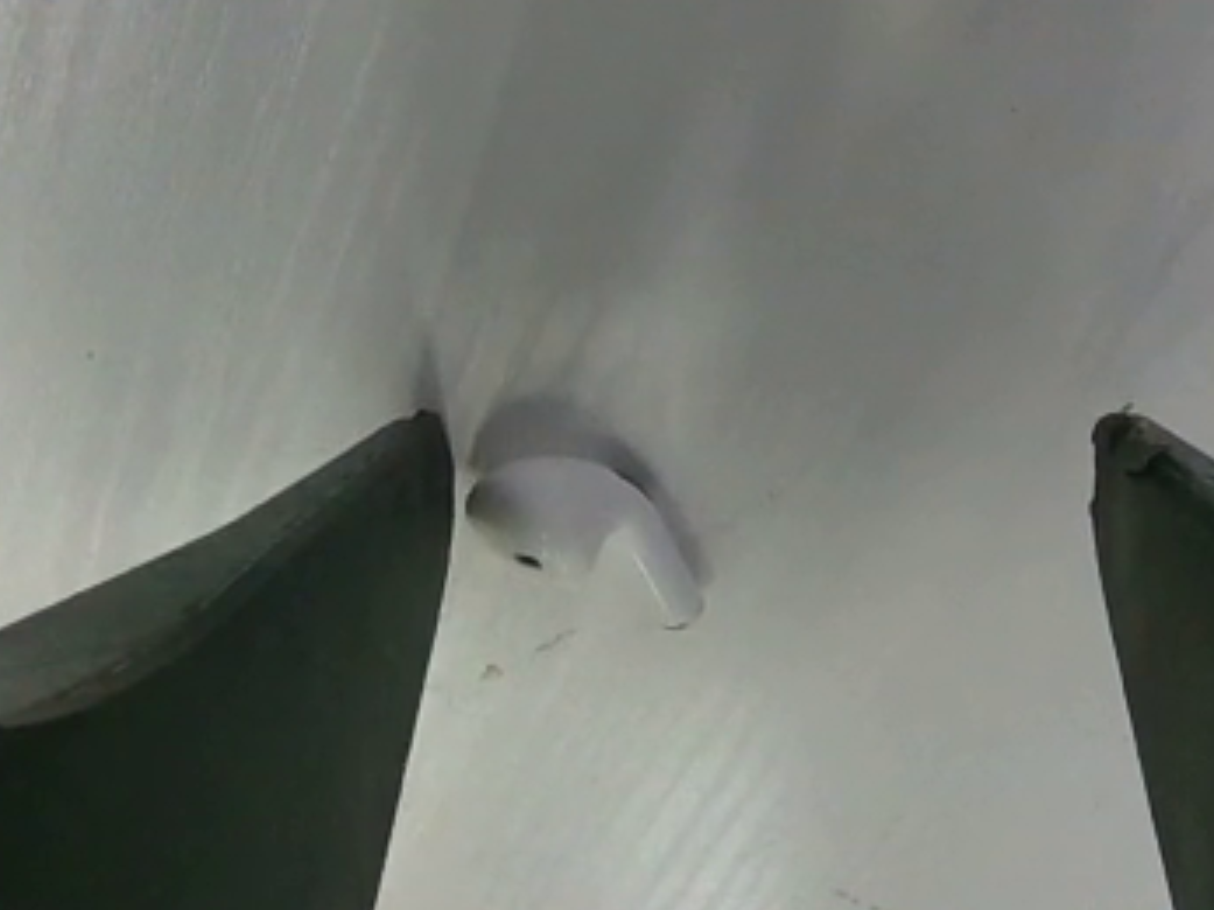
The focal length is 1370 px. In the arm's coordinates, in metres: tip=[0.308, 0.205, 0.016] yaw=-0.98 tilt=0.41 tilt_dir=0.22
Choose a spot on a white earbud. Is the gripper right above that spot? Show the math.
White earbud: pixel (551, 512)
Where the gripper would land: (761, 408)
Error right in the image ≈ -0.024 m
Error up in the image ≈ -0.013 m
Image right, in the arm's axes = (cos(yaw), sin(yaw)) = (cos(-0.98), sin(-0.98)) = (0.557, -0.830)
Image up, in the arm's axes = (-sin(yaw), cos(yaw)) = (0.830, 0.557)
Move = error right × image right + error up × image up = -0.024 × (0.557, -0.830) + (-0.013) × (0.830, 0.557) = (-0.024, 0.013) m
New position = tip + move = (0.308, 0.205) + (-0.024, 0.013) = (0.284, 0.218) m
Distance to move = √((-0.024)² + 0.013²) = 0.027 m
Lined up (within 0.02 m)? 0.027 ≥ 0.02, so no
